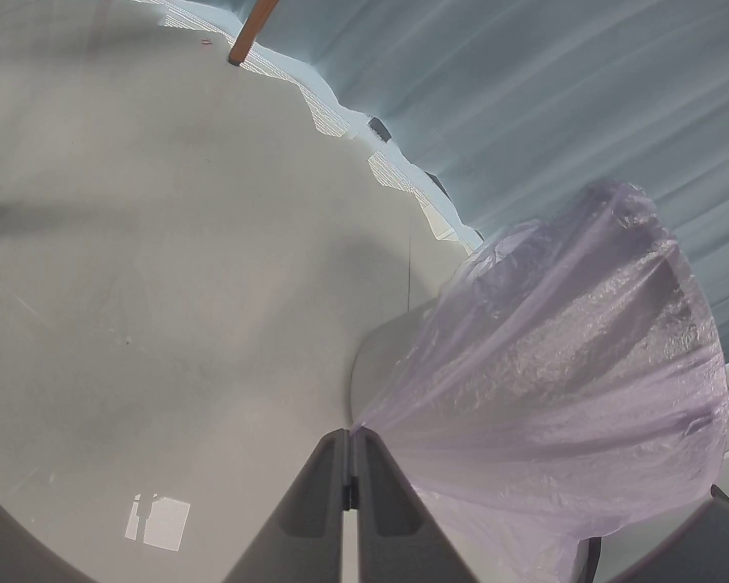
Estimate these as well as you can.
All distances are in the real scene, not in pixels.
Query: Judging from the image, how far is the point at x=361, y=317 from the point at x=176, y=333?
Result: around 18 cm
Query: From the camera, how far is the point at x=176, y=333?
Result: around 15 cm
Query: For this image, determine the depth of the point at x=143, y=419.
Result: around 11 cm
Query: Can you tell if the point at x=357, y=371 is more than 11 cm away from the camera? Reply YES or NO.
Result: YES
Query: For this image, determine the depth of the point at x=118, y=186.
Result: around 14 cm
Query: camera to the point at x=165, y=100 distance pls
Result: around 19 cm
